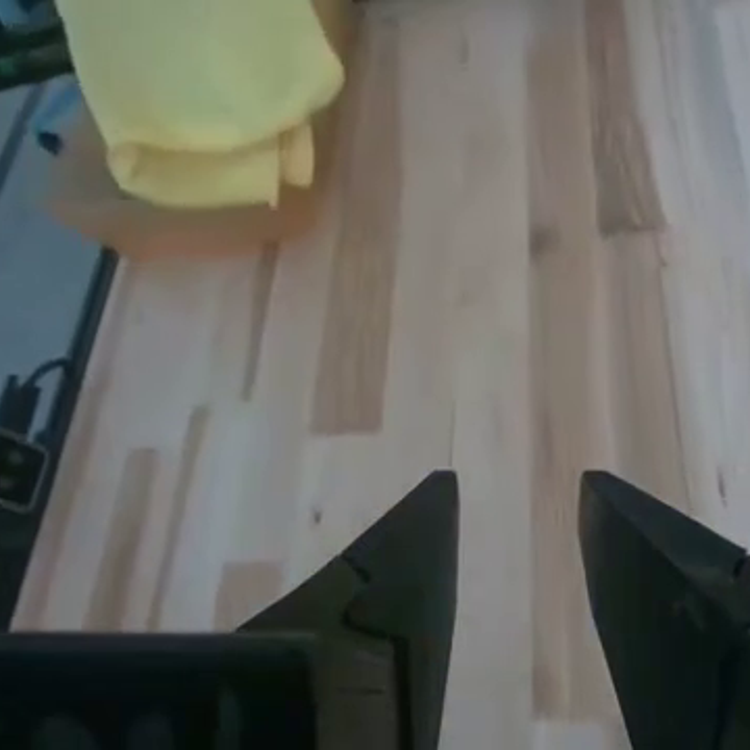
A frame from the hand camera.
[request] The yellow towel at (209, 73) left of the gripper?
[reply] yes
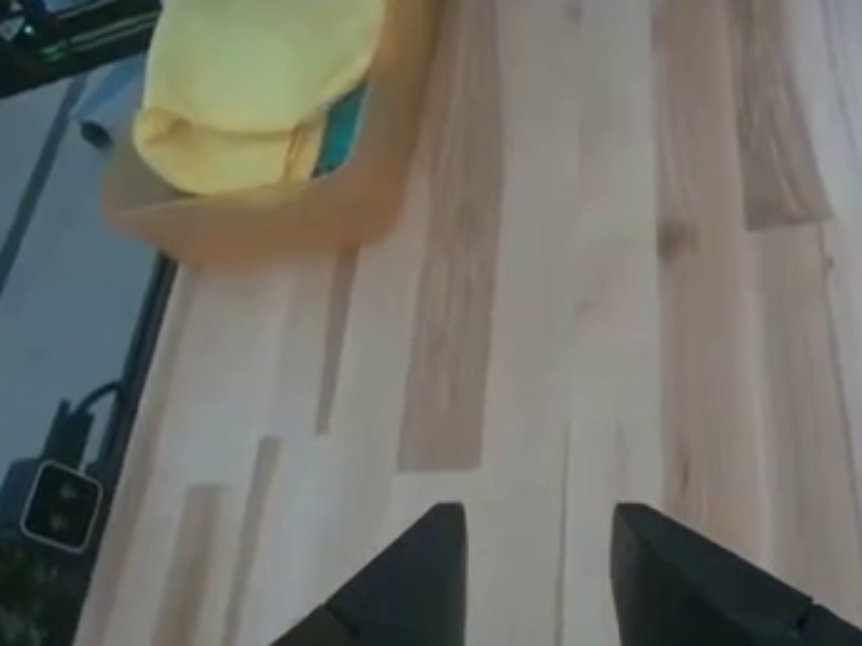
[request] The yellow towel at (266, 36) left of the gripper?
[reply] yes
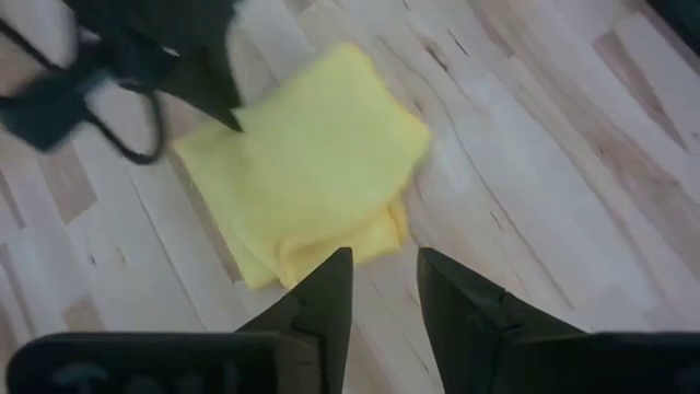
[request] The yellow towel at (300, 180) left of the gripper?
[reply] yes
